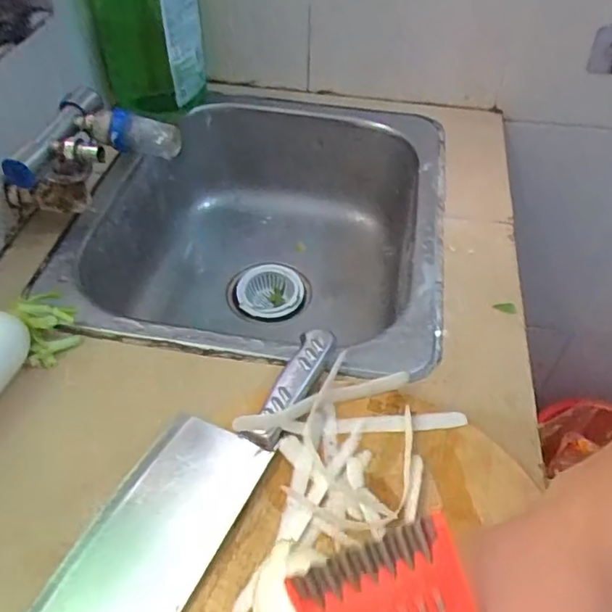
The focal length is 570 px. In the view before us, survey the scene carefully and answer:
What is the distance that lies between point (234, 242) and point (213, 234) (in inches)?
1.26

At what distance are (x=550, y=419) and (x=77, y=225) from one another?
93.8 cm

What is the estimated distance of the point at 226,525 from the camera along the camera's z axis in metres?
0.369

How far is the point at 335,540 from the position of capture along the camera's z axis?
0.365 m

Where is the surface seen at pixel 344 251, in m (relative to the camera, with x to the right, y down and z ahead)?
(0.052, -0.073, 0.760)

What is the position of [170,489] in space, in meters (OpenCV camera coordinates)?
(-0.091, 0.123, 0.383)

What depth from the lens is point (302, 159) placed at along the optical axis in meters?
0.797

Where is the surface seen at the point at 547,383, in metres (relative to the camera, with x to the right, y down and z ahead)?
(0.477, 0.154, 1.127)

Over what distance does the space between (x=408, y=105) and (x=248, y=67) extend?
221mm

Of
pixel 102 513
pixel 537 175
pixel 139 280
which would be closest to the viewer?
pixel 102 513

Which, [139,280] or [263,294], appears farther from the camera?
[263,294]

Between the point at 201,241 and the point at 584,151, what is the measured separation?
56.3 cm

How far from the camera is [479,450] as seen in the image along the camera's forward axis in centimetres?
41.5

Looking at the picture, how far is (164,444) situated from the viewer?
1.338 ft

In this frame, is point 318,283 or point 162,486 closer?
point 162,486

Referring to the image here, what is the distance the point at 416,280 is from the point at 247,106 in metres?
0.377

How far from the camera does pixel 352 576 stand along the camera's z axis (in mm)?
190

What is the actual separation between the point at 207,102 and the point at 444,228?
0.394 metres

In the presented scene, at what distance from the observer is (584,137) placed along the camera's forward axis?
31.33 inches

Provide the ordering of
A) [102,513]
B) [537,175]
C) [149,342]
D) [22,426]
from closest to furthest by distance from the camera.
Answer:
1. [102,513]
2. [22,426]
3. [149,342]
4. [537,175]

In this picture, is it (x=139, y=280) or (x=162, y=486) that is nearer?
(x=162, y=486)

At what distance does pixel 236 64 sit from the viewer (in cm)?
76.4

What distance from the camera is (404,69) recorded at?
0.723 m
